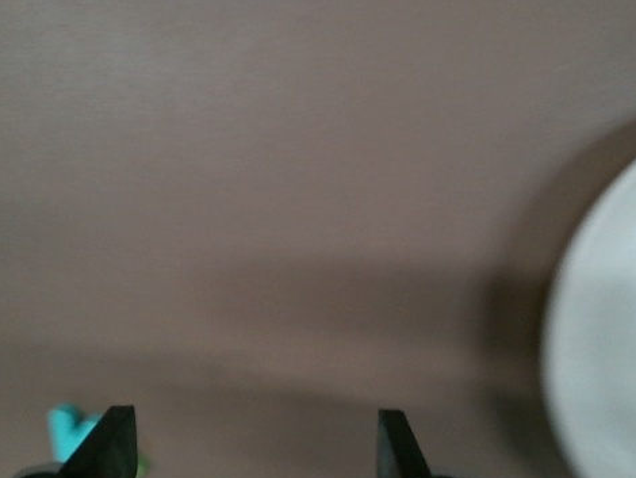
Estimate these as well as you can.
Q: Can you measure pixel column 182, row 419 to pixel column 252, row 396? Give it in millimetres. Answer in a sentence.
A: Pixel column 182, row 419 and pixel column 252, row 396 are 34 millimeters apart.
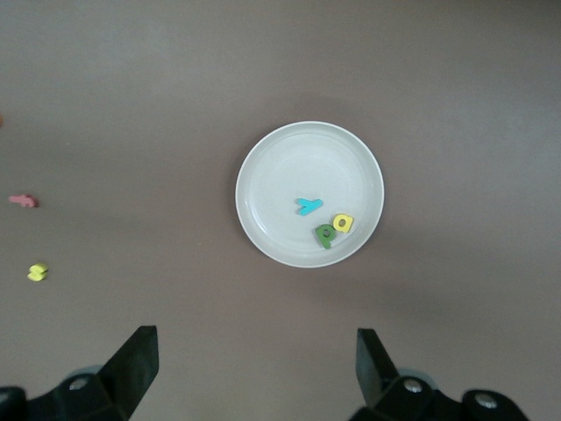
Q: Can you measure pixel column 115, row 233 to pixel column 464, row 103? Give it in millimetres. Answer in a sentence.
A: Pixel column 115, row 233 and pixel column 464, row 103 are 519 millimeters apart.
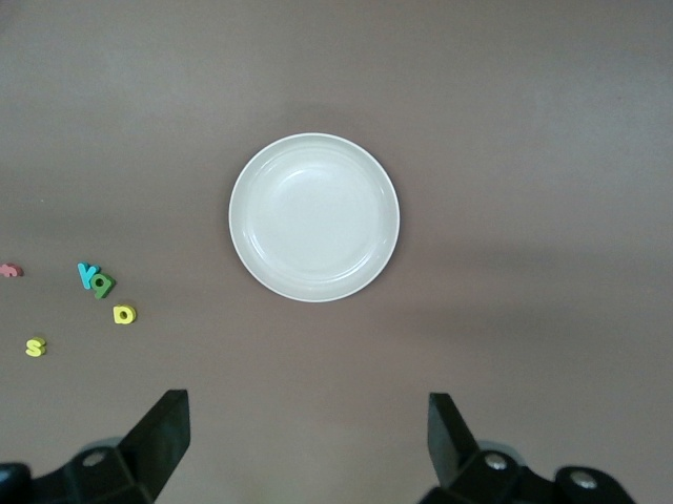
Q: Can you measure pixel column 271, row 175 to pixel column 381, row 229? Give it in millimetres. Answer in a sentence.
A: Pixel column 271, row 175 and pixel column 381, row 229 are 143 millimeters apart.
